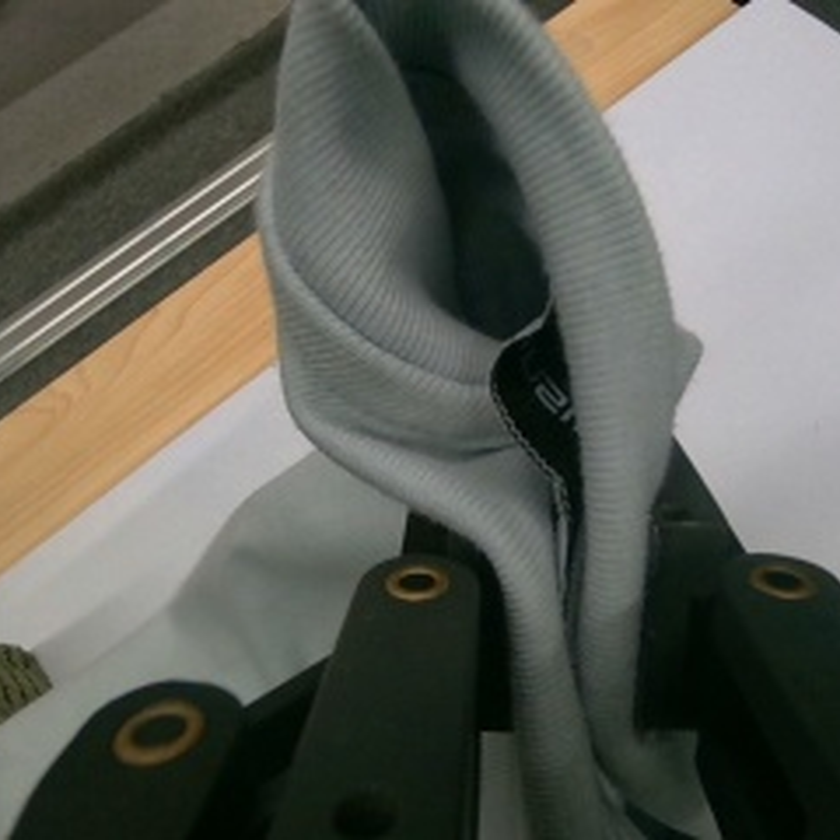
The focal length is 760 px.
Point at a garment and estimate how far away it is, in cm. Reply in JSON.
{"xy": [460, 236], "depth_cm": 9.5}
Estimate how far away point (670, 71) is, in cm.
46.9
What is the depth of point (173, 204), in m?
1.21
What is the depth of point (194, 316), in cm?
45.8
